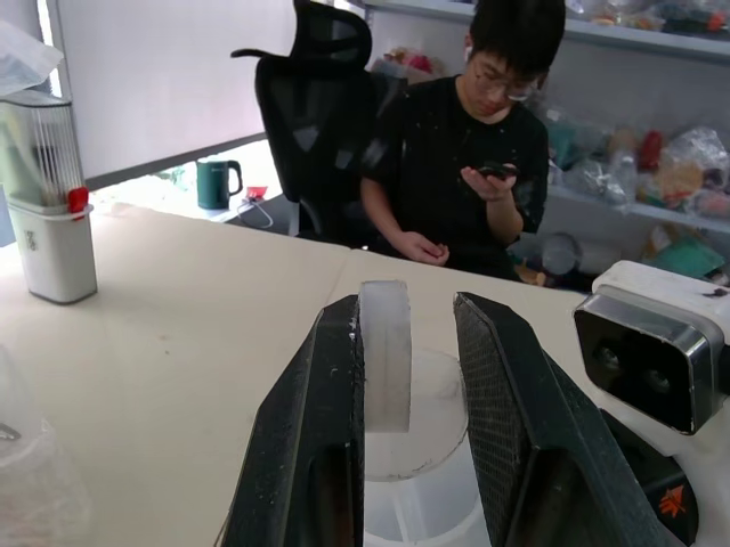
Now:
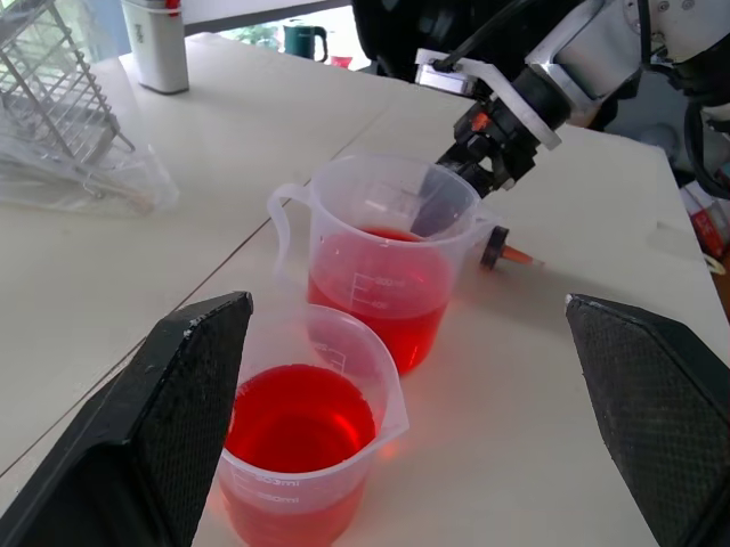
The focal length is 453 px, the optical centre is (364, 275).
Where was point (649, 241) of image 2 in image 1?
hidden
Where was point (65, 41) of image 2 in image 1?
out of view
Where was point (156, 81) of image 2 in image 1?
[54, 291]
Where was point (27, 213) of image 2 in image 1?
out of view
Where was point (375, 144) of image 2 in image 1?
hidden
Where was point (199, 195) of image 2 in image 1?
[120, 491]
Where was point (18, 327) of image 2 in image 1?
out of view
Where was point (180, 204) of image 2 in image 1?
[93, 517]
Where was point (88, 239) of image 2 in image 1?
out of view
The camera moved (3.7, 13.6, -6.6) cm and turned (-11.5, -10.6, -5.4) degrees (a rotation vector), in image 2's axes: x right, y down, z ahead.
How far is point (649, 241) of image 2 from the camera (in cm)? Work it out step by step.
In image 1: hidden, so can't triangulate
Depth by eye ≈ 44.8 cm
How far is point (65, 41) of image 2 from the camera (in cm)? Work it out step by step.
In image 1: out of view, so can't triangulate
Depth by eye ≈ 31.9 cm
